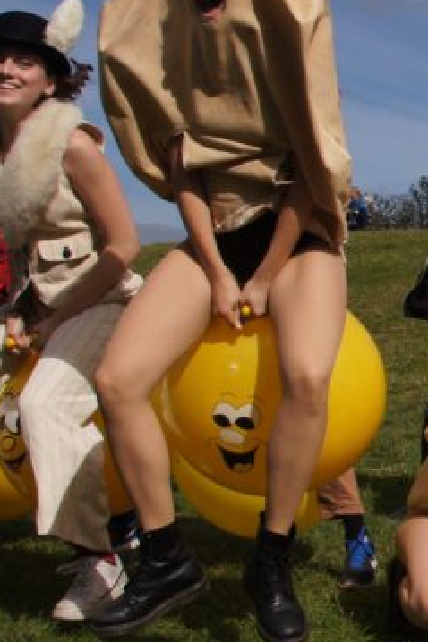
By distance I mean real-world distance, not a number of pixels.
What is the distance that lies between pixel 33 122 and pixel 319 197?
54.4 inches

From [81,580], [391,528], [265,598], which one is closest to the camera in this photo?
[265,598]

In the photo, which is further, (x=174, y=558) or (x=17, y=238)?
(x=17, y=238)

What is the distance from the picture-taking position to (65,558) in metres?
6.41

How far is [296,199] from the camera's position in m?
4.62

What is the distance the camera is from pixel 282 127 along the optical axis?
15.1ft

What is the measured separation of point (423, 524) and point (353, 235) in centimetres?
1898

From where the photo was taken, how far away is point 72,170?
523cm

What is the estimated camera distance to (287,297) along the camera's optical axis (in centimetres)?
455

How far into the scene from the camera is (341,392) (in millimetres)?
4723

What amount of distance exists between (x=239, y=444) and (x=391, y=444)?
206 inches

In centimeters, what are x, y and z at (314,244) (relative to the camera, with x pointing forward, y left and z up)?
(471, -38, 29)

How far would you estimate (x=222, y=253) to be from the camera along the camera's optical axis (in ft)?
15.9

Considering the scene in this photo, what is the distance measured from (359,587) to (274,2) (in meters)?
2.66

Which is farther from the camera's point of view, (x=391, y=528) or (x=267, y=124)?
(x=391, y=528)

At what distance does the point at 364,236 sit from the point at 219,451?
18334mm

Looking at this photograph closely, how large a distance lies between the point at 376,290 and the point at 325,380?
12.8 meters

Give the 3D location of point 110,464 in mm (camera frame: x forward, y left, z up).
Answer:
(5151, 417, -578)

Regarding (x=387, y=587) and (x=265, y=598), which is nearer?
(x=265, y=598)

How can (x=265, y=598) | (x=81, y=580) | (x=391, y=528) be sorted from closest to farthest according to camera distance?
(x=265, y=598), (x=81, y=580), (x=391, y=528)

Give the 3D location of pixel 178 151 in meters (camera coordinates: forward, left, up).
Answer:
(4.75, 0.13, 0.64)

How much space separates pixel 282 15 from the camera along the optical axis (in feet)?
14.3

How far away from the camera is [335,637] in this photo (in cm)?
490
